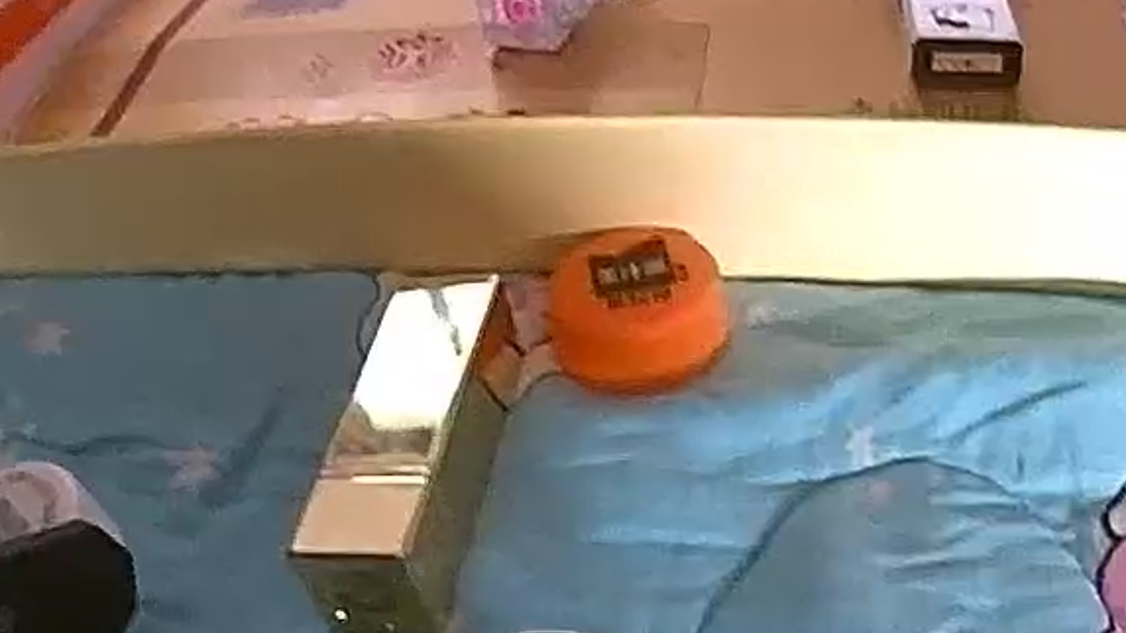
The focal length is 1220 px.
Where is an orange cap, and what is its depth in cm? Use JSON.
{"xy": [641, 321], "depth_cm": 19.3}
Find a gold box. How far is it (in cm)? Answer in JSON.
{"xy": [380, 543], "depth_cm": 16.1}
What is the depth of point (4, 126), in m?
0.295
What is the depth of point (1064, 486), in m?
0.170
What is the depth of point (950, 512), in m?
0.170
